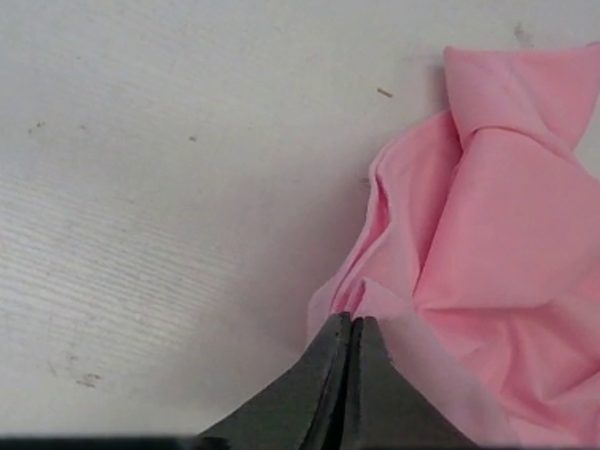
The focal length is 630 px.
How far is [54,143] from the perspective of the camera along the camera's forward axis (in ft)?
1.038

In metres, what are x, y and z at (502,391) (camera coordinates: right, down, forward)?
(0.106, 0.087, 0.314)

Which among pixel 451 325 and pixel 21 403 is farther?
pixel 451 325

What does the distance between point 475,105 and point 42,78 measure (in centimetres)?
22.3

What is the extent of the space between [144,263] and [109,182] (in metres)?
0.043

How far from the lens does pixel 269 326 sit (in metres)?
0.330

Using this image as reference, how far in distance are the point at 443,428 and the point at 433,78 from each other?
0.350 meters

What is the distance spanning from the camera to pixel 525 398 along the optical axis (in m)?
0.311

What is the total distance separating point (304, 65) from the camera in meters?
0.372

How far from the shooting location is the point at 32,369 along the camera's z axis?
0.291 meters

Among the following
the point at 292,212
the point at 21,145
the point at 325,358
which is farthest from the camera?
the point at 292,212

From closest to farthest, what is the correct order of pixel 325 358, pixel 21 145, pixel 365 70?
1. pixel 325 358
2. pixel 21 145
3. pixel 365 70

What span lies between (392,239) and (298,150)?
86mm

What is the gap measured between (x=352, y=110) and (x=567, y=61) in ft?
0.466

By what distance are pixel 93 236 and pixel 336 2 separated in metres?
0.202

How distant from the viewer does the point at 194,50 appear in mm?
351

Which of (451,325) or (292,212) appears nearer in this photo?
(451,325)

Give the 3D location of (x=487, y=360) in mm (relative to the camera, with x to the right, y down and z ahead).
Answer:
(97, 70, 313)

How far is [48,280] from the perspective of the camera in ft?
0.990

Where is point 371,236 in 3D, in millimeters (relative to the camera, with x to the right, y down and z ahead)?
(35, 5, 299)

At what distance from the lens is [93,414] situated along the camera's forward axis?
0.965 feet

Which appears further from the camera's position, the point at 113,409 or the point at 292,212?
the point at 292,212

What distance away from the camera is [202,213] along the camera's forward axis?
1.090ft
